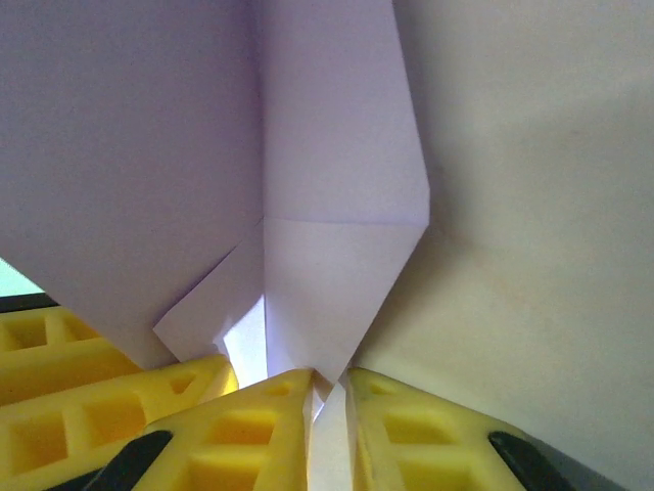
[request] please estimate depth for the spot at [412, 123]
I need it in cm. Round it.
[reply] 6 centimetres
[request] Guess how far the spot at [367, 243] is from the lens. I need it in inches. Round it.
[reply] 3 inches
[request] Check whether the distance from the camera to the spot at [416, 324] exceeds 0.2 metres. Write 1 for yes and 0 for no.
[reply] 0
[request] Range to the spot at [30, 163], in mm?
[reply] 65 millimetres
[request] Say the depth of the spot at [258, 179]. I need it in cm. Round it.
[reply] 10 centimetres
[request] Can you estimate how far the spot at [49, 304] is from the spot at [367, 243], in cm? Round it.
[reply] 8 centimetres
